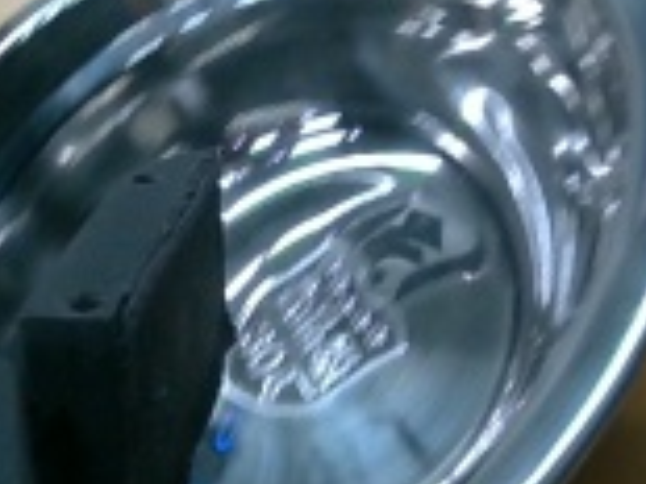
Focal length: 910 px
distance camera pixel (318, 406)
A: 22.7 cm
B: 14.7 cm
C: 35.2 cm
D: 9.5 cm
B
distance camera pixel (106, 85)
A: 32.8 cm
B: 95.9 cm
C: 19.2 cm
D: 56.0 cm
C
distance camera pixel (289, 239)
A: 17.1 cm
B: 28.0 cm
A
